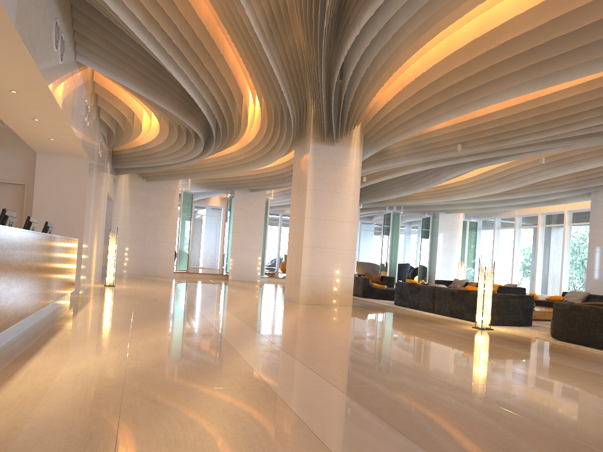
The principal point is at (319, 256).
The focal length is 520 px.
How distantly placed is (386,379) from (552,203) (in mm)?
16133

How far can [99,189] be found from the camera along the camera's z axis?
12560 mm

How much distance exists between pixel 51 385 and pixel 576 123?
29.1 feet

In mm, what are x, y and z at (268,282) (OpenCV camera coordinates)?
(-2031, 1044, 20892)

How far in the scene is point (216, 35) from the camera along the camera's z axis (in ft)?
24.2

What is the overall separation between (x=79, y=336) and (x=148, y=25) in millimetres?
3751

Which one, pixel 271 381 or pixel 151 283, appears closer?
pixel 271 381

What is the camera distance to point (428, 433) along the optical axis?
297 cm

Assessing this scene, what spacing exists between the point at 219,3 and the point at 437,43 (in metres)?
2.95

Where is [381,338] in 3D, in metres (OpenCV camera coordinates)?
(0.81, 1.07, 6.80)

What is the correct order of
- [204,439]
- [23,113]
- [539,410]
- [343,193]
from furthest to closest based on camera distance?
[343,193] → [23,113] → [539,410] → [204,439]

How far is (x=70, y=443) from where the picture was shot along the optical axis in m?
2.45

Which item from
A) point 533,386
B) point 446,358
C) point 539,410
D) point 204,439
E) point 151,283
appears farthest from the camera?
point 151,283

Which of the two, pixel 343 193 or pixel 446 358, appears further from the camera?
pixel 343 193

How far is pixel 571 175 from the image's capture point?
572 inches

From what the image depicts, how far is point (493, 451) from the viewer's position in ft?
9.01

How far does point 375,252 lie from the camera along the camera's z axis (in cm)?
3085

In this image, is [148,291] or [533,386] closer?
[533,386]

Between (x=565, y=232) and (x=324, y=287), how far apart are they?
12.3 metres

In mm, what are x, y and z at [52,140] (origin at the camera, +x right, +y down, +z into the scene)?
(-4304, -1868, 8422)

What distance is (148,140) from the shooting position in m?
14.4

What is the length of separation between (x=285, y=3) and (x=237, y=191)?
14380mm

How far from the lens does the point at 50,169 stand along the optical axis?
9.75m
